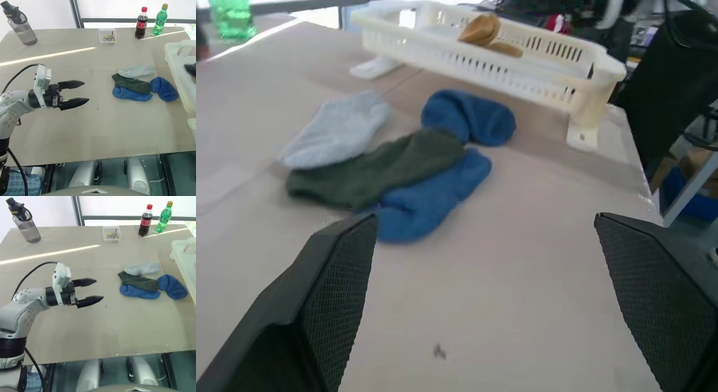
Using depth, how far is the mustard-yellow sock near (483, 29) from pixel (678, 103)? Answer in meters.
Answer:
0.618 meters
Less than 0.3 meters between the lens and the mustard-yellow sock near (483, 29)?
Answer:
Nope
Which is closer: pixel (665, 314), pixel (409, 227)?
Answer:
Pixel (665, 314)
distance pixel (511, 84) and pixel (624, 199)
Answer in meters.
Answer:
0.188 meters
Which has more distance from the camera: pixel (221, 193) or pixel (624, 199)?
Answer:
Pixel (624, 199)
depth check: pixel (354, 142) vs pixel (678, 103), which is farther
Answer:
Pixel (678, 103)
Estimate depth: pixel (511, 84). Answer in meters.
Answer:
0.392 meters
